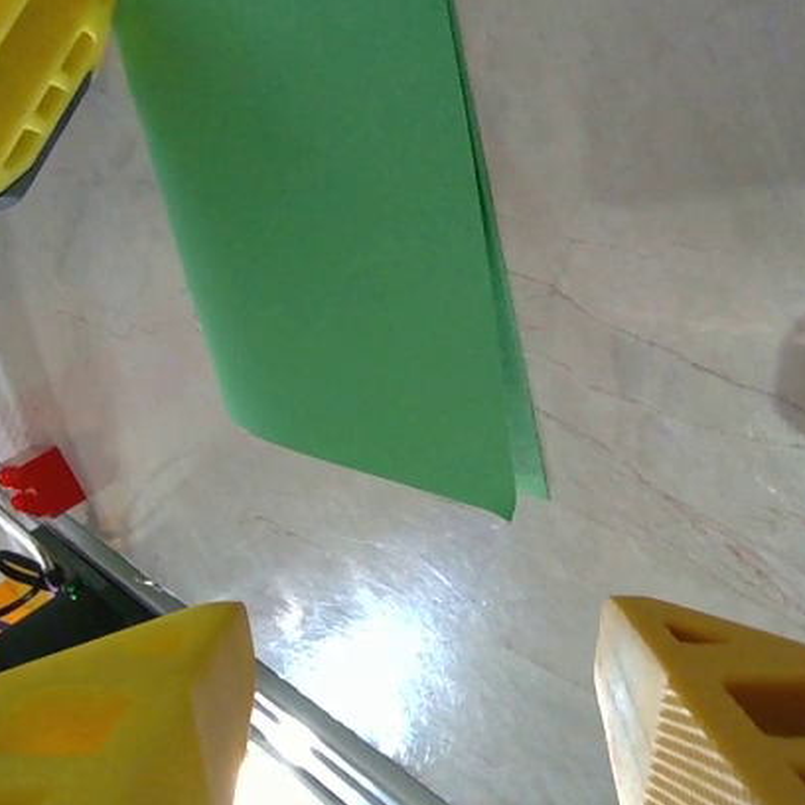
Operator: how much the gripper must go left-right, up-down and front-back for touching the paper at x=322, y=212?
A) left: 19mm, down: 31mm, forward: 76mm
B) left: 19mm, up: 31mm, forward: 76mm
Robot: B)
